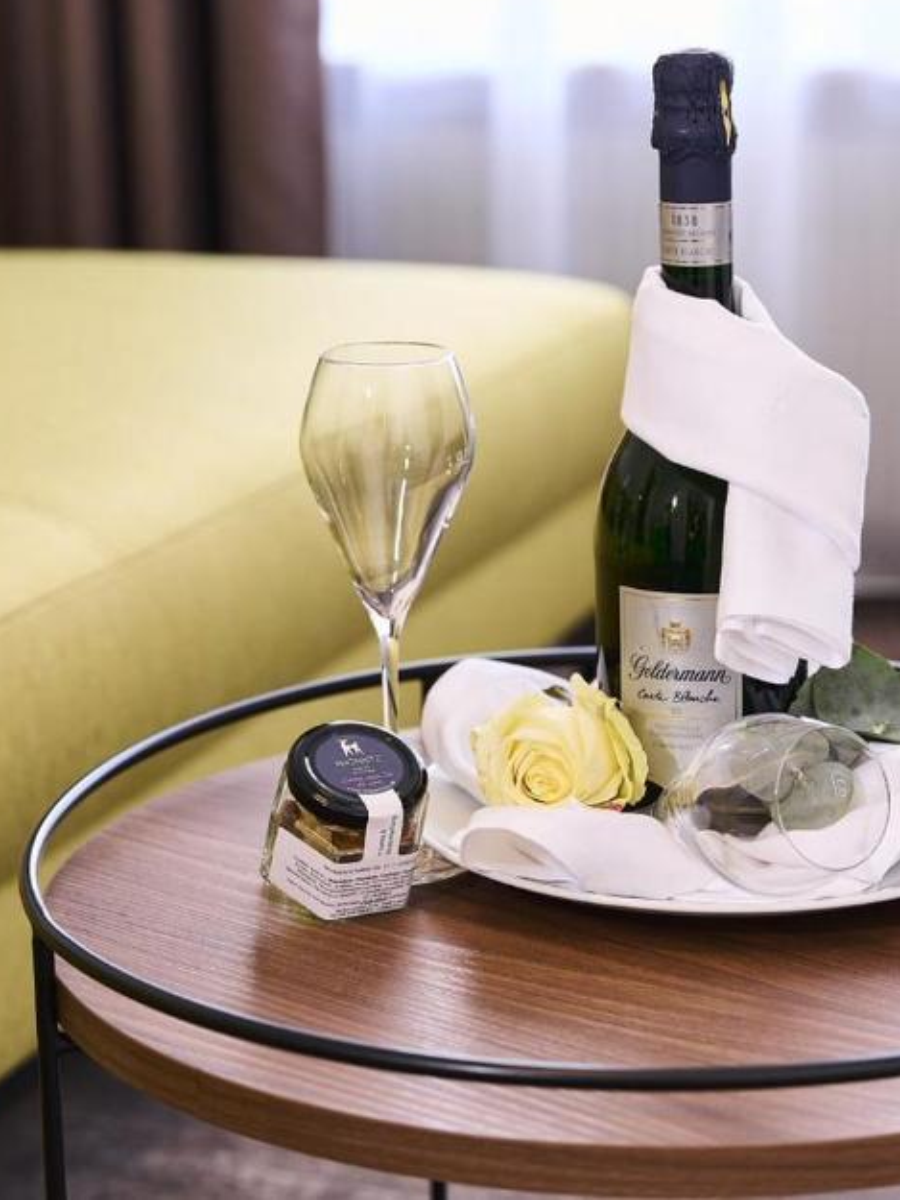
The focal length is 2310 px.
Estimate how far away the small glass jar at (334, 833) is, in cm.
95.2
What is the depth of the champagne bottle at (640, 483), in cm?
99.3
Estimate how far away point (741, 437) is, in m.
0.96
